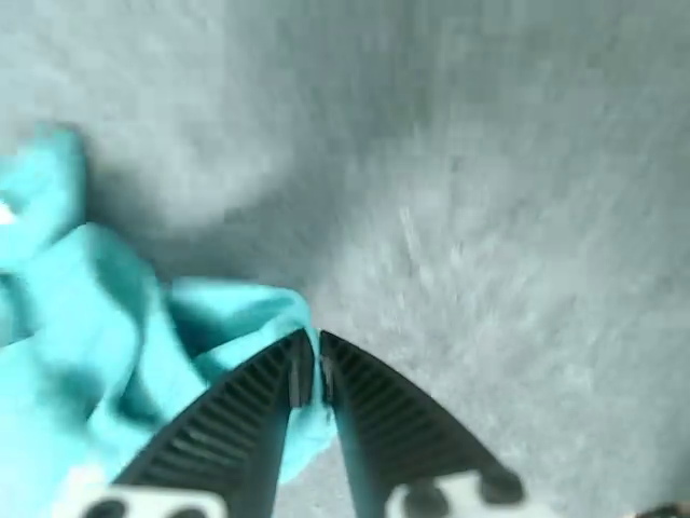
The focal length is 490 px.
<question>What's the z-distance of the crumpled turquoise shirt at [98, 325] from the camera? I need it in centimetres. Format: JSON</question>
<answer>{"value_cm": 17.4}</answer>
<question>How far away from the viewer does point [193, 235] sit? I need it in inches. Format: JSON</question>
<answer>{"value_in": 7.2}</answer>
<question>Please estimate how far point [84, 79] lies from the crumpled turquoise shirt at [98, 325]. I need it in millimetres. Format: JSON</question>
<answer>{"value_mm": 84}</answer>
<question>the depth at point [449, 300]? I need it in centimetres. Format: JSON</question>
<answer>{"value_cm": 18.9}</answer>
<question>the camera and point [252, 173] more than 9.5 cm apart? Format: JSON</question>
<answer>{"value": true}</answer>
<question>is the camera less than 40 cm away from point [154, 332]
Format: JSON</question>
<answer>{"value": true}</answer>
